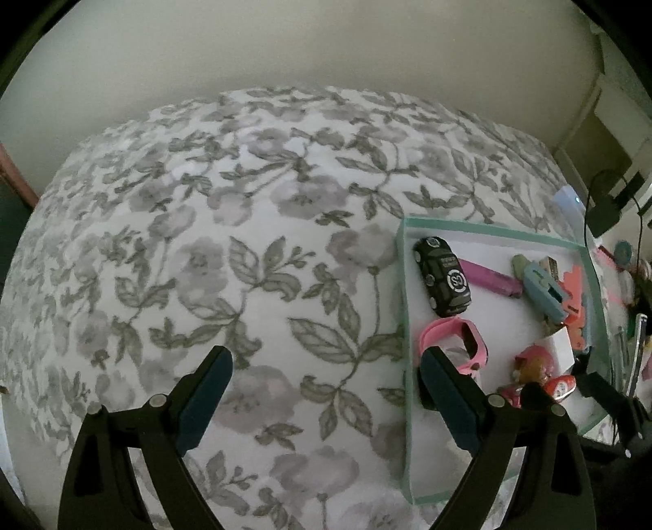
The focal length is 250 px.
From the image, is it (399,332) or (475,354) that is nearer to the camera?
(475,354)

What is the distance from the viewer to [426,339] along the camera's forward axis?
17.3 centimetres

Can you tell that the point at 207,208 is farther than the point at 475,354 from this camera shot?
Yes

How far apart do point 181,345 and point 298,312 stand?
110mm

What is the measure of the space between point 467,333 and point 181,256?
267 millimetres

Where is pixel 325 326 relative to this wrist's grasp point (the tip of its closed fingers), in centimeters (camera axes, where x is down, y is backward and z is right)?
(0.2, -6.7, 0.1)

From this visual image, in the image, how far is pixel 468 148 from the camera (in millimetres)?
293

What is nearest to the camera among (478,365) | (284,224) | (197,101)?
(478,365)

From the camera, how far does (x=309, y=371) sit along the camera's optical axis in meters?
0.184

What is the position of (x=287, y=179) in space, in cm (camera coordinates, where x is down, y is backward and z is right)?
(-11.0, -25.7, -4.2)

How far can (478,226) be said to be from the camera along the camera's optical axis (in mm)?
202

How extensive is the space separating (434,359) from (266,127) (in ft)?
1.139

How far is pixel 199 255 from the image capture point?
22.2 centimetres

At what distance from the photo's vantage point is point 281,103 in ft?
1.083

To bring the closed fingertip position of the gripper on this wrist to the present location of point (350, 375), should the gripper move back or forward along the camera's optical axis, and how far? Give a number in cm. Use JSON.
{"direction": "forward", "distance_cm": 5.2}

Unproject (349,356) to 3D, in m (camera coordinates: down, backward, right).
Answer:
(0.059, -0.188, 0.019)

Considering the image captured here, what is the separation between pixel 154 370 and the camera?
0.178 m

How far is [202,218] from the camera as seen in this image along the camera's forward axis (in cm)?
23.9

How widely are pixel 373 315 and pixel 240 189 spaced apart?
19.2 centimetres

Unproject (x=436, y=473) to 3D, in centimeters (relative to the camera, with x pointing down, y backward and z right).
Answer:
(15.8, -14.4, 9.1)

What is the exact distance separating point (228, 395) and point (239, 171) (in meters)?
0.241

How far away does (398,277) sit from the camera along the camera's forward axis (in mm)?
213

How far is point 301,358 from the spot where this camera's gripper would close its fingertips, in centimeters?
6.5

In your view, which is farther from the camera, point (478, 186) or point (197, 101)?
point (197, 101)

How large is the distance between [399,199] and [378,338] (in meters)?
0.146

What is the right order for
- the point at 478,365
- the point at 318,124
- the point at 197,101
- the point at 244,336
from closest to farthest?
the point at 478,365
the point at 244,336
the point at 318,124
the point at 197,101

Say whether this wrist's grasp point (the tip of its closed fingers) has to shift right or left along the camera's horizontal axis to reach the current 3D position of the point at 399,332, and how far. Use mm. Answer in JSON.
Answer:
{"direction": "right", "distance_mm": 60}
